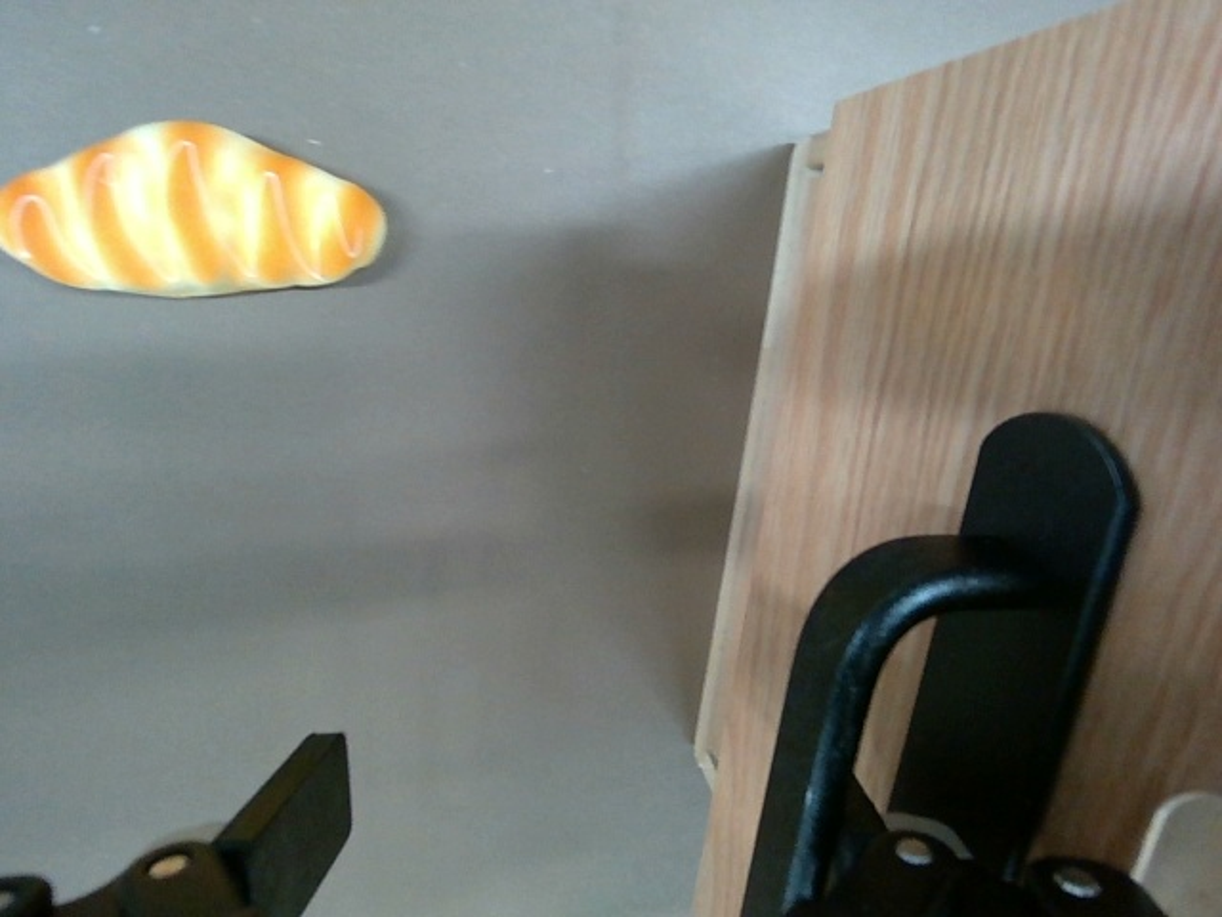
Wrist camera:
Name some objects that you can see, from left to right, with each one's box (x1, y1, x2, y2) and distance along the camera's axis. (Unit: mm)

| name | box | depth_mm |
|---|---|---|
| toy bread | [0, 120, 386, 296] | 266 |
| wooden door | [695, 0, 1222, 915] | 133 |
| black door handle | [743, 415, 1138, 917] | 120 |

